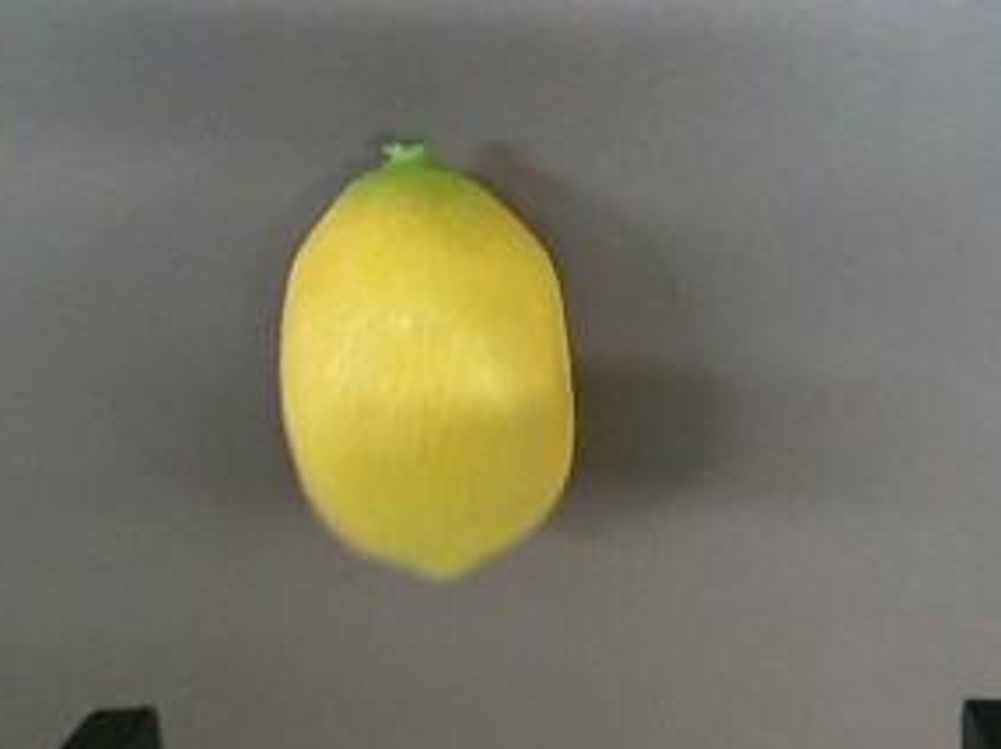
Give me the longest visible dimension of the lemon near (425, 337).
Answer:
0.093 meters.
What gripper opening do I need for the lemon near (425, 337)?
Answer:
0.059 meters.
